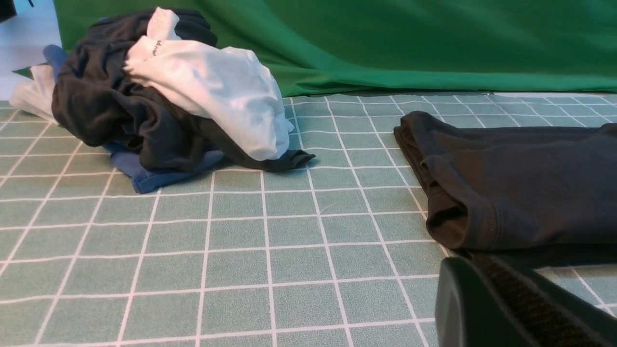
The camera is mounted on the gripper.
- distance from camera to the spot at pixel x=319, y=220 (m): 0.39
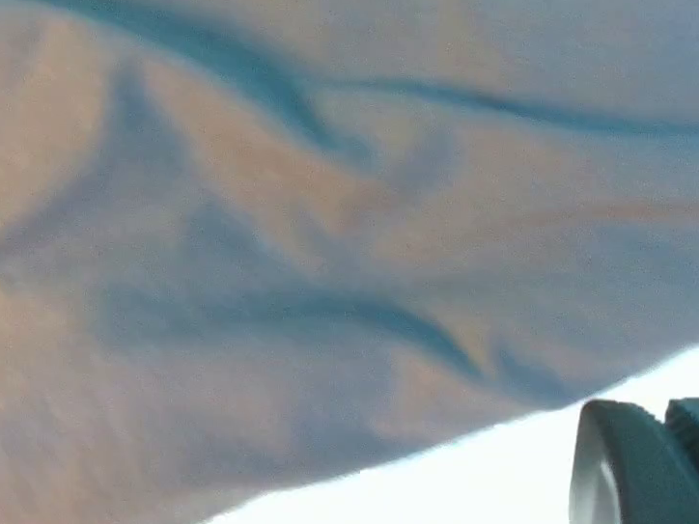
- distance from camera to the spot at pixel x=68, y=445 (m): 0.26
